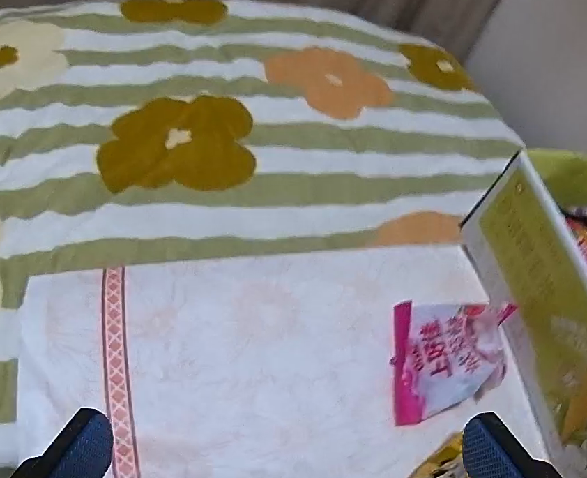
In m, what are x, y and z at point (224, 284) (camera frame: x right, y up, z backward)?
(-0.055, -0.036, -0.337)

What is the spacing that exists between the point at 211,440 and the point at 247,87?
739 mm

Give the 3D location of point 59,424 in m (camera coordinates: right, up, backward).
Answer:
(-0.156, -0.118, -0.233)

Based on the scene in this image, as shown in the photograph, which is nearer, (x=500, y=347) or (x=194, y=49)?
(x=500, y=347)

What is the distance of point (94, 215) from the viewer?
55.7 cm

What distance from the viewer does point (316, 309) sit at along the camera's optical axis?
344 mm

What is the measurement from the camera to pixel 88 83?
74.8cm

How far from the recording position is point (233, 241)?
0.599 metres

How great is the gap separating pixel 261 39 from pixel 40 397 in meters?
0.952

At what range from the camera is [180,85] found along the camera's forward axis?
0.804 meters

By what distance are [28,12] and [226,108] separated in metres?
0.713

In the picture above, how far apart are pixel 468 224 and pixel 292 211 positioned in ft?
0.995

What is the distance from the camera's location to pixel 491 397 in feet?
1.093

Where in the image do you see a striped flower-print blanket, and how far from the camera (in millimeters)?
[94,105], 714 millimeters

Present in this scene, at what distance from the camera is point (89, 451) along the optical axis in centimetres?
8.8

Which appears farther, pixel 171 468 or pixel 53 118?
pixel 53 118

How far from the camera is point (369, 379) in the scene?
317 mm

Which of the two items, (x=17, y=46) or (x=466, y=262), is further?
(x=17, y=46)
